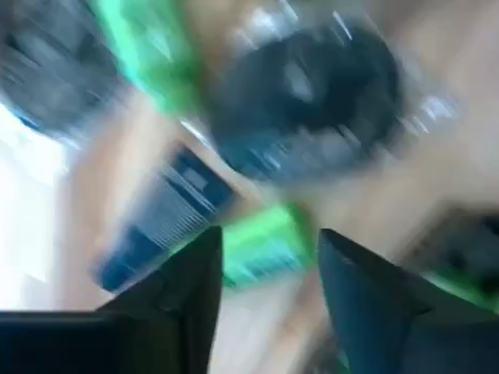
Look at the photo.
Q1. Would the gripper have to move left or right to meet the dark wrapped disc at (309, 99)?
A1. Right.

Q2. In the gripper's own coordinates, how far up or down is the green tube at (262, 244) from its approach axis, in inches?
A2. Down by 1.3 inches.

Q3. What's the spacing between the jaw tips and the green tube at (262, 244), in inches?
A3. 2.8 inches.

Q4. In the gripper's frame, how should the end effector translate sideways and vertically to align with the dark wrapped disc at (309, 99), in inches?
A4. Right by 1.0 inches, then up by 1.6 inches.

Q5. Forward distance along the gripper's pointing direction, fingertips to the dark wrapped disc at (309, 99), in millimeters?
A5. 74 millimeters.

